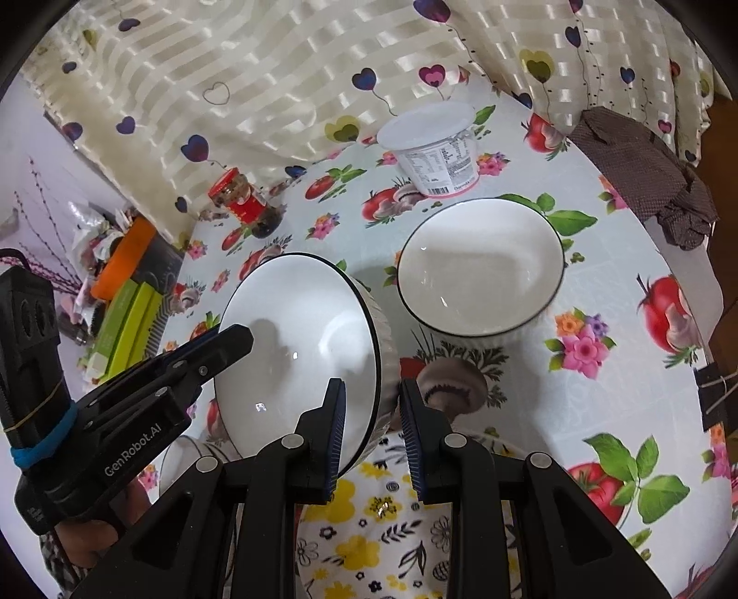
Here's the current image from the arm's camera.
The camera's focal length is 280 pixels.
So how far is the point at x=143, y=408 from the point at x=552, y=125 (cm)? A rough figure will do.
71
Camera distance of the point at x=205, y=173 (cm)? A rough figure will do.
50
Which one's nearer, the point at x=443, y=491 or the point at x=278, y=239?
point at x=443, y=491
